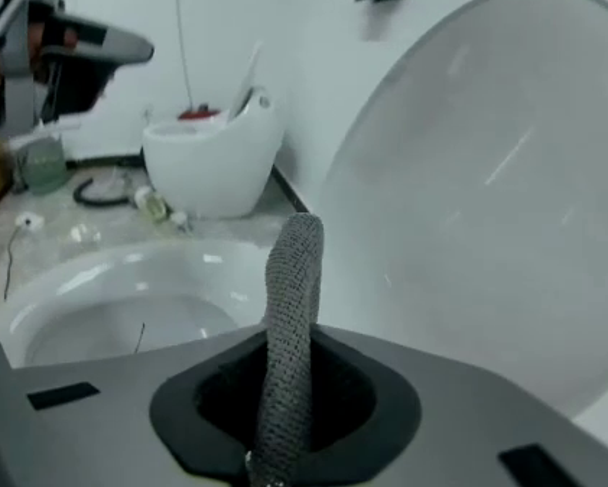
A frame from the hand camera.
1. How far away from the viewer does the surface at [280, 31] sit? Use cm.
114.4
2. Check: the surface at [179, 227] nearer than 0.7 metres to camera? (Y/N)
N
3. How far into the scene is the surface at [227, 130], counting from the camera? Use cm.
79.0
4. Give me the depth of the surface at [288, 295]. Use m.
0.098
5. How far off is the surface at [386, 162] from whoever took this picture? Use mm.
244
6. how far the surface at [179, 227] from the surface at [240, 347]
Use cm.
110.8
